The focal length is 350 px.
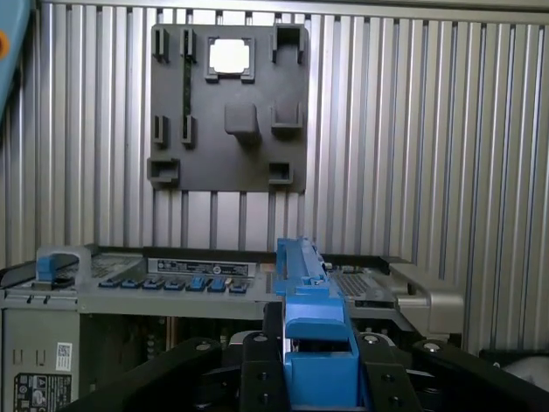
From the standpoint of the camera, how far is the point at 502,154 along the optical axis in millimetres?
470

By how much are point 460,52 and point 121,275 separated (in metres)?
0.510

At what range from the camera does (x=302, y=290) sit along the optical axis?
124mm

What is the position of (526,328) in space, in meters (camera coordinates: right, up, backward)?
(0.357, -0.173, -0.481)

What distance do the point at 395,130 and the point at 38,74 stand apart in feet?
1.585

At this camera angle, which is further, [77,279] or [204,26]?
[204,26]

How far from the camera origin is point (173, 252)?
1.468 ft

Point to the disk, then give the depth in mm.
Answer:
(304,293), 123 mm

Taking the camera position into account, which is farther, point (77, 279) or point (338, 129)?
point (338, 129)

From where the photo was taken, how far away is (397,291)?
0.342 m

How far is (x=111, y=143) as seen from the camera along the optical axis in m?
0.461

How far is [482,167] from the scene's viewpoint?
46.9 centimetres

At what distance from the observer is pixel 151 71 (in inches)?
17.75

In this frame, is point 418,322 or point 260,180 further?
point 260,180

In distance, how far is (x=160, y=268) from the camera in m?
0.445

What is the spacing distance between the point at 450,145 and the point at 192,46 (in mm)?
365

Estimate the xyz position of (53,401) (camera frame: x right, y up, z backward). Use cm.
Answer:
(-19.9, -17.7, -30.7)
